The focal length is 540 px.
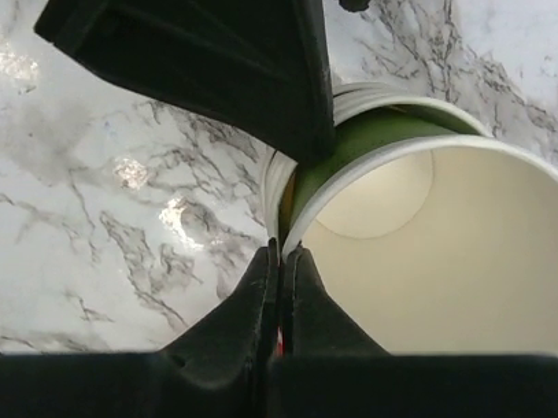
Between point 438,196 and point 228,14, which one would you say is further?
point 438,196

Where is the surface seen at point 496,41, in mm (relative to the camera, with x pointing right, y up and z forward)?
(137, 105, 327)

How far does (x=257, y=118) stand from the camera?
154 millimetres

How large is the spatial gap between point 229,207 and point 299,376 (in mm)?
312

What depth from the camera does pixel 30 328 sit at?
0.36m

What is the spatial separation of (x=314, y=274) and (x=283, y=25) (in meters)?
0.06

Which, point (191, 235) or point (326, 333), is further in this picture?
point (191, 235)

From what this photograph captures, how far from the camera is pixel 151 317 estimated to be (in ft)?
1.19

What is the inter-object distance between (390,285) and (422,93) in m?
0.17

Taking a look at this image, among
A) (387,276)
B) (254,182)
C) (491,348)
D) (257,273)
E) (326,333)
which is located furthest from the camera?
(254,182)

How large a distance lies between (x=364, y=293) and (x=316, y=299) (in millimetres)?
112

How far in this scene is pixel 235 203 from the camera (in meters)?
0.34

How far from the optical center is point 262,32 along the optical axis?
5.11 inches

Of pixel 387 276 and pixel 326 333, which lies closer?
pixel 326 333

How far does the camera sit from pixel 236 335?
8.7 cm

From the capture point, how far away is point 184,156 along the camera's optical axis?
1.084ft

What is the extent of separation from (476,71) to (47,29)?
0.911 feet

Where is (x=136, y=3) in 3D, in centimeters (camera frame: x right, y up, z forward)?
(-3.2, 4.6, 12.1)

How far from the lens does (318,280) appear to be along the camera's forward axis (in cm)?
11.7

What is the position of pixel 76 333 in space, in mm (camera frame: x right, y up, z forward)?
(-132, -81, 360)

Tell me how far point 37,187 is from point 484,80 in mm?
284

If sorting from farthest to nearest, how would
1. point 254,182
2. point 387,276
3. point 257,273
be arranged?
point 254,182
point 387,276
point 257,273

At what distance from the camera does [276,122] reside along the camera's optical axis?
0.508 feet
